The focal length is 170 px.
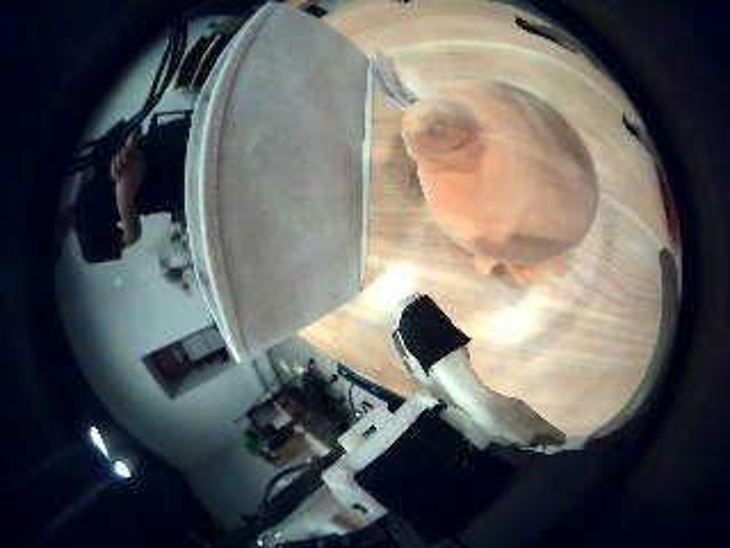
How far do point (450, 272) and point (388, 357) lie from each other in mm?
150

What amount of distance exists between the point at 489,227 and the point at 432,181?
35 mm

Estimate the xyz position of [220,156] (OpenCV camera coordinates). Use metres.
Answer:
(-0.076, -0.061, 0.064)

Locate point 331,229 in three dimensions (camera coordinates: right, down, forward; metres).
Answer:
(-0.027, -0.037, 0.154)

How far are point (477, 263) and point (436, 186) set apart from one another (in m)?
0.067

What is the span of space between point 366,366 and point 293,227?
24.6cm

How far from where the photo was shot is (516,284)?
12.2 centimetres

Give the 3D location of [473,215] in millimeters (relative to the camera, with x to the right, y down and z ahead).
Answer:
(52, -25, 70)

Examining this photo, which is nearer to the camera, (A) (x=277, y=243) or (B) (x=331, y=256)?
(A) (x=277, y=243)

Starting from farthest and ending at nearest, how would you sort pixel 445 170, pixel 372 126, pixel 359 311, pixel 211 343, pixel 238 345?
pixel 211 343 → pixel 359 311 → pixel 372 126 → pixel 238 345 → pixel 445 170

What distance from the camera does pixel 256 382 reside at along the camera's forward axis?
2.884 meters

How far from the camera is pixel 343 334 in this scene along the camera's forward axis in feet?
0.898

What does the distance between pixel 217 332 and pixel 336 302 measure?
292.4 cm

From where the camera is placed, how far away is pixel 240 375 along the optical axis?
2581 millimetres

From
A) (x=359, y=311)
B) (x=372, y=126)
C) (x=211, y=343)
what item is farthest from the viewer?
(x=211, y=343)

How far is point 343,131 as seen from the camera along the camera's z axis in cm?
13.2

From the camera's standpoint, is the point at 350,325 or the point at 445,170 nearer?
the point at 445,170

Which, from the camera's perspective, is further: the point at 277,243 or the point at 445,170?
the point at 277,243

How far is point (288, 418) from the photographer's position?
1655mm

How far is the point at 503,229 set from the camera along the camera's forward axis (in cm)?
6.3

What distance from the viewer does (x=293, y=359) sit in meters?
2.418

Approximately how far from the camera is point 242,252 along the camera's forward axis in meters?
0.092

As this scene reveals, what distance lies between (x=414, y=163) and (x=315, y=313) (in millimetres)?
177
